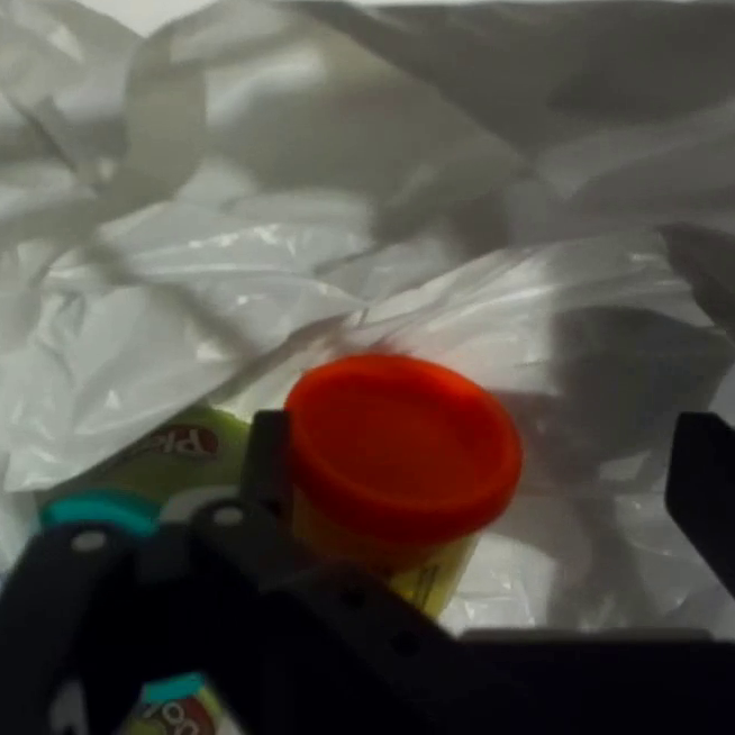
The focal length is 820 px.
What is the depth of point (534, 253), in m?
0.165
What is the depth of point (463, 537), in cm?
15.7
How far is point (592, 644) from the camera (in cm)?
9.5
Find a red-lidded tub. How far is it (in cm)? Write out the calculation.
Pixel: (404, 454)
Endpoints: (284, 403), (490, 522)
Apparent span = sqrt((490 - 284)^2 + (522 - 403)^2) = 238 px
Real span: about 4.7 cm
Distance from the camera = focal length * real span / apparent span = 820 * 4.7 / 238 = 16.2 cm
